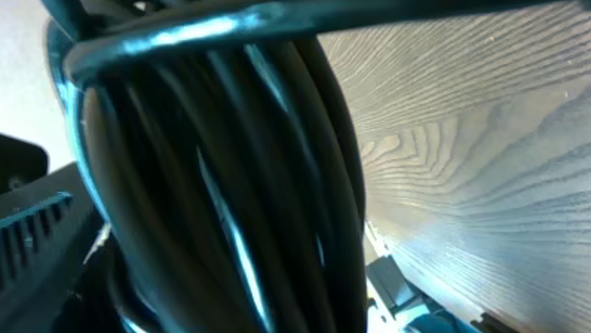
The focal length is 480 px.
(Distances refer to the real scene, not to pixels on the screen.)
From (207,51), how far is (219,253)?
0.099 ft

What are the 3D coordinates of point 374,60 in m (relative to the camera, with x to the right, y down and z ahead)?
(0.059, -0.078, 0.357)

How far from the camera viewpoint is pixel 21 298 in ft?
0.406

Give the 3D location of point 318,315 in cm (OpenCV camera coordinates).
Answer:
(0.4, 2.4, 7.7)

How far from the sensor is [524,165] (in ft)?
0.777

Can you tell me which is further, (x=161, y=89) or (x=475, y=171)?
(x=475, y=171)

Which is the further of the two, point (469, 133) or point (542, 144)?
point (469, 133)

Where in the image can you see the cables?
(236, 189)

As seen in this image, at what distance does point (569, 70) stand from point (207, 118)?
150 millimetres

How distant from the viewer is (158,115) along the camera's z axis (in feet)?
0.258

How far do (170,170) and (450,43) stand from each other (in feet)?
0.660

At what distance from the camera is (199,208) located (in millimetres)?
76

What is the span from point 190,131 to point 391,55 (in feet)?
0.881

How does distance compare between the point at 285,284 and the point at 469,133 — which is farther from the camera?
the point at 469,133

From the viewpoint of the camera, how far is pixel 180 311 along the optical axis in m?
0.065

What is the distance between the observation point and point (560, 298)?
0.282 metres

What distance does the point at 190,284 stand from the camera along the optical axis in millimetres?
67

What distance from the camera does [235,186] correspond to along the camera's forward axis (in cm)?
7.7
